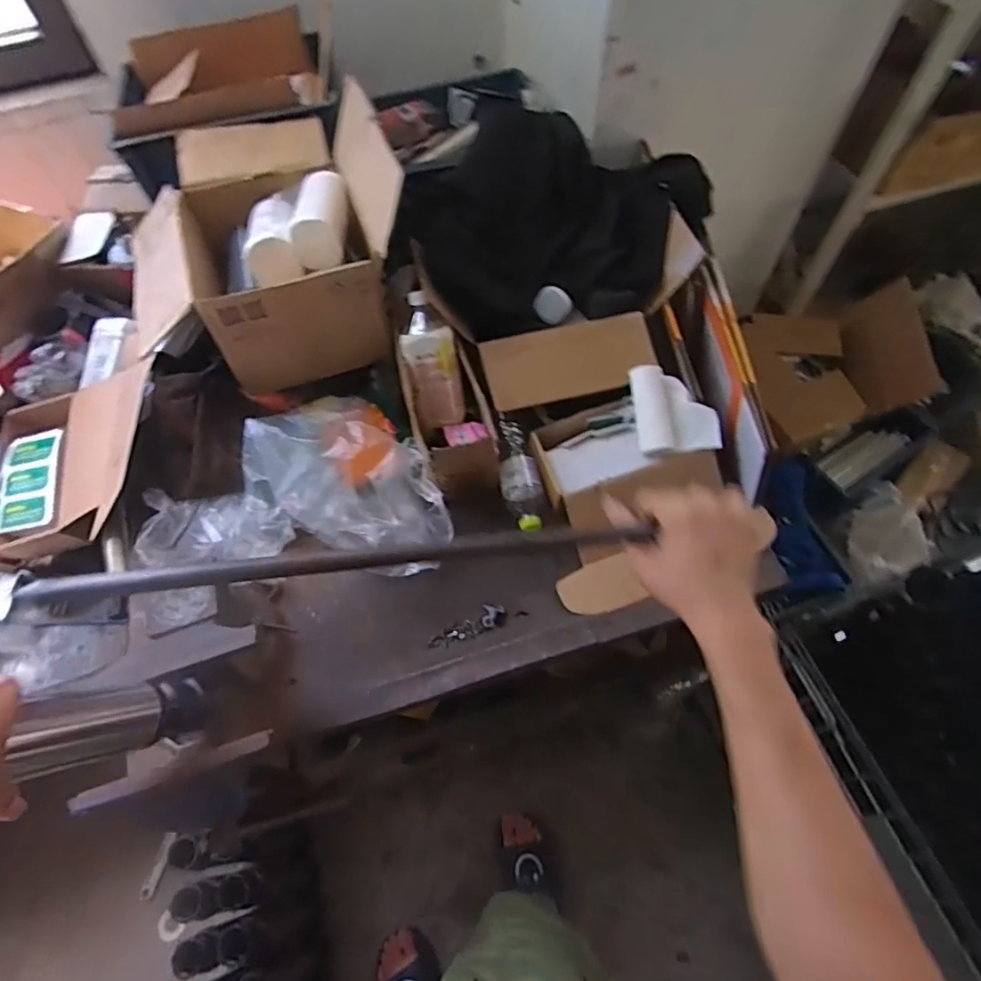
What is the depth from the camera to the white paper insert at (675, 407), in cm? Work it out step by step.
Edge pixels: (633, 416), (718, 416)
True size across the view ≈ 13.4 cm
Size in the image = 718 − 633 = 85 px
Focal length ≈ 570 px
Depth = focal length × true size ÷ size in the image = 570 × 13.4 ÷ 85 = 89.9 cm
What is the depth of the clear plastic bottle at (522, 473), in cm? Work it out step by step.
Edge pixels: (501, 416), (537, 530)
True size across the view ≈ 19.3 cm
Size in the image = √((537 − 501)² + (530 − 416)²) = 120 px
Depth = focal length × true size ÷ size in the image = 570 × 19.3 ÷ 120 = 91.7 cm
